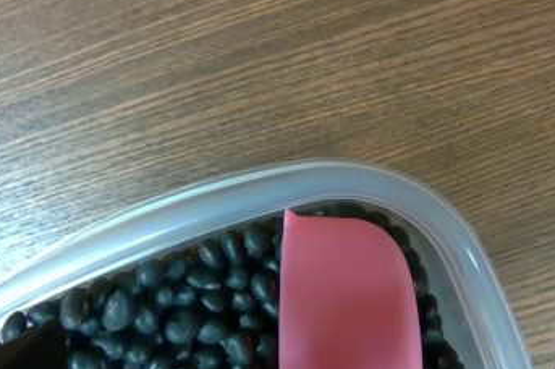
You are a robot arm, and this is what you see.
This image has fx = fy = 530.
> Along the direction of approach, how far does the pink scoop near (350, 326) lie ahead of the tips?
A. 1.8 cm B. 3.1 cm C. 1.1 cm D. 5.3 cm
B.
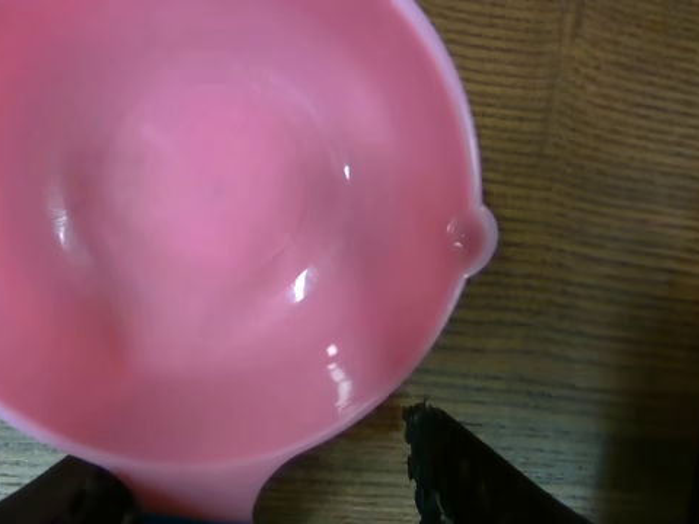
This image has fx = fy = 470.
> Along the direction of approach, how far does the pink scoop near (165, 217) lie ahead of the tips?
1.7 cm
